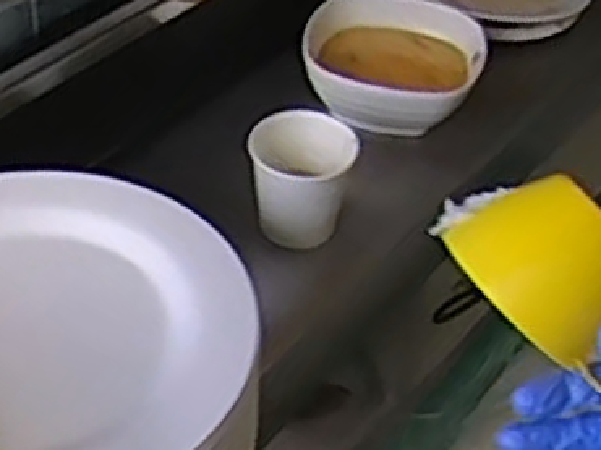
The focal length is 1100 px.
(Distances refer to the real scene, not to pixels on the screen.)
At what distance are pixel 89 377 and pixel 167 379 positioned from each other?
0.136 feet

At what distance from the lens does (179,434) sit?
0.523m

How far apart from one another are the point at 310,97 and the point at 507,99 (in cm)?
26.8

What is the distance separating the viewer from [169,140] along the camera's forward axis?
83.5 centimetres

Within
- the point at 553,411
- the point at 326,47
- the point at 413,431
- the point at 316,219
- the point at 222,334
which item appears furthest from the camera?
the point at 326,47

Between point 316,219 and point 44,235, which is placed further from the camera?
point 316,219

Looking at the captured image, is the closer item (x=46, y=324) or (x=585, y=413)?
(x=585, y=413)

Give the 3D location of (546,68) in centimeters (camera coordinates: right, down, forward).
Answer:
(22.4, -14.2, 103.2)

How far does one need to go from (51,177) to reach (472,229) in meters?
0.265

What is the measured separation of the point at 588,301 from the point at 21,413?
27.7 cm

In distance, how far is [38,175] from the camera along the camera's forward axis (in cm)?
64.8

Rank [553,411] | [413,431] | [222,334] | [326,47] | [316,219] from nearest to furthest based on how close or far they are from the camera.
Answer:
[553,411] < [222,334] < [316,219] < [413,431] < [326,47]

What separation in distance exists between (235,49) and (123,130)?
4.11 inches

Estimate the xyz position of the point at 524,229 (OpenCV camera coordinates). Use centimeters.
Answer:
(10.3, 0.2, 51.9)

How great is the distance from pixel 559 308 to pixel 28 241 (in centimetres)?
29.7

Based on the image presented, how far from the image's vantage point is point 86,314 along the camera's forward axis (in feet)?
1.940

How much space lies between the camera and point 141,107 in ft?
2.691

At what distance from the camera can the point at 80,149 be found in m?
0.839

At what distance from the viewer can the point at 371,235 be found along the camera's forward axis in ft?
2.836

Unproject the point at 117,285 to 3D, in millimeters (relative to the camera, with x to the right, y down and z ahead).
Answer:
(-102, 34, 602)

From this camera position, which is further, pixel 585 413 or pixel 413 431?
pixel 413 431

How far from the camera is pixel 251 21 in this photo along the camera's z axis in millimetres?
845

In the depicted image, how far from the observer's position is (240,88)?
2.757ft
